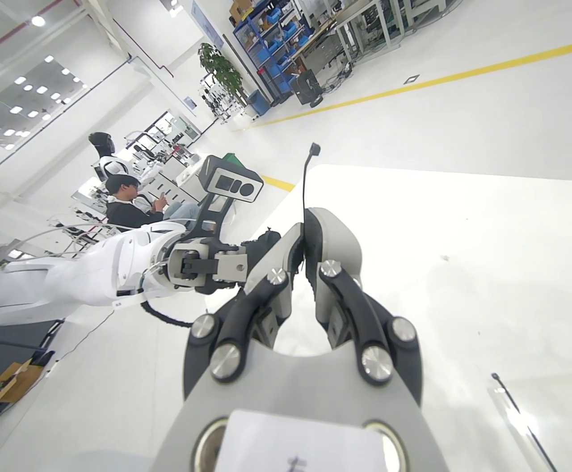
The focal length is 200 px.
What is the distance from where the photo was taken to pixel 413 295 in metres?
0.305

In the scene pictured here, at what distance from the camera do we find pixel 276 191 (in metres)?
2.274

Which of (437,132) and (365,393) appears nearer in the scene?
(365,393)

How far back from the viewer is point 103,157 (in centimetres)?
206.3

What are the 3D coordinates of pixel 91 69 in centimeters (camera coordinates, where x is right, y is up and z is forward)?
(-483.3, 344.3, 452.5)

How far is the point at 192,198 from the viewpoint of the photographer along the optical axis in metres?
3.059

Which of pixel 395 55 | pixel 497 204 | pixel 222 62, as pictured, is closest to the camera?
pixel 497 204

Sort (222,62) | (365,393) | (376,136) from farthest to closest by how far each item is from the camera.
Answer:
(222,62), (376,136), (365,393)

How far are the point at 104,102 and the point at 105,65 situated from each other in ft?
2.952

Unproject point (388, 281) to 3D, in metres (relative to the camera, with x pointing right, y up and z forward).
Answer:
(0.145, -0.104, 0.338)

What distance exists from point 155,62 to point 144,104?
1.005m

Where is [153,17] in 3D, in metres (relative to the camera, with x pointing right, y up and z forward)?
(-3.294, 4.447, 4.347)

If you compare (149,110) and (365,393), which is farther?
(149,110)

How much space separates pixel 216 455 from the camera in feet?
0.150

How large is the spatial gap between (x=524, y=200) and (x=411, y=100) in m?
2.018

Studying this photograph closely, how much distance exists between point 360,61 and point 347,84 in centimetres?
61.1

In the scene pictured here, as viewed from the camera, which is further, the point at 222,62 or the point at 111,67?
the point at 111,67

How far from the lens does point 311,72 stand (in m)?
3.250

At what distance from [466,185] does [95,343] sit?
3883mm

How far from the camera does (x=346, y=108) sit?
2.580 meters

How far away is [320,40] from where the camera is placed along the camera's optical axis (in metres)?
3.394

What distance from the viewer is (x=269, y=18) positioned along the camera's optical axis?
12.206 ft

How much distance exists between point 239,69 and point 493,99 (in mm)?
4613
